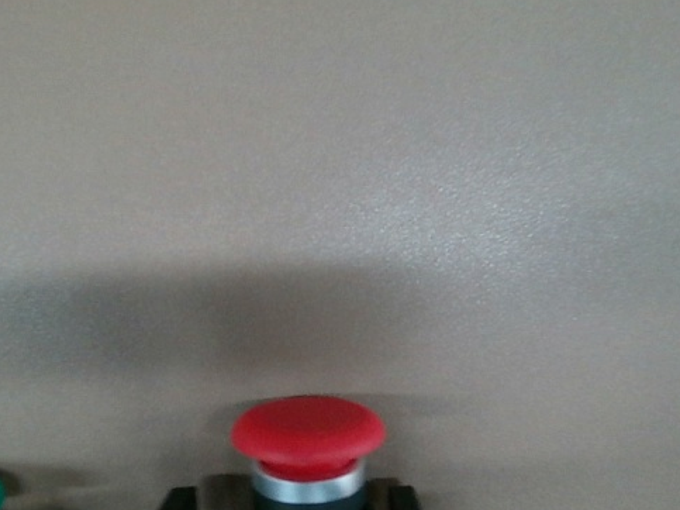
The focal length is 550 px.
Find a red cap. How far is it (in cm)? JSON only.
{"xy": [306, 438], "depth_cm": 13.9}
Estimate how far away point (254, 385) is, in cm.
16.1
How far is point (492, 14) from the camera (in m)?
0.152
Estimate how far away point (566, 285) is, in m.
0.158
